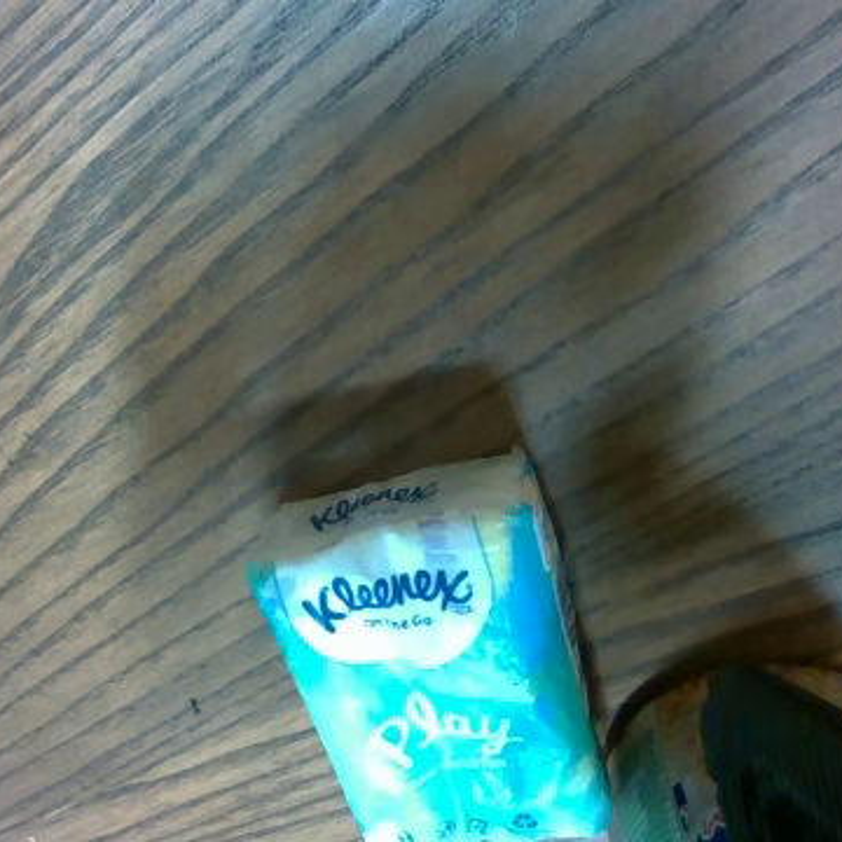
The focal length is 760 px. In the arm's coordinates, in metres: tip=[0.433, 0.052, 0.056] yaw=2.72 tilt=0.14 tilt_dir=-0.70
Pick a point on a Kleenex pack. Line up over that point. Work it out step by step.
Kleenex pack: at (405, 581)
Spot straight below the gripper: (373, 541)
Offset right in the picture ≈ 0.006 m
Offset up in the picture ≈ -0.006 m
Picture right, in the arm's axes = (cos(yaw), sin(yaw)) = (cos(2.72), sin(2.72)) = (-0.912, 0.409)
Picture up, in the arm's axes = (-sin(yaw), cos(yaw)) = (-0.409, -0.912)
Move = offset right * picture right + offset up * picture up = 0.006 * (-0.912, 0.409) + (-0.006) * (-0.409, -0.912) = (-0.003, 0.008) m
Goal = tip + move = (0.433, 0.052) + (-0.003, 0.008) = (0.430, 0.060) m
Length of the move = sqrt((-0.003)^2 + 0.008^2) = 0.009 m
Lined up already (within 0.02 m)? 0.009 < 0.02, so yes
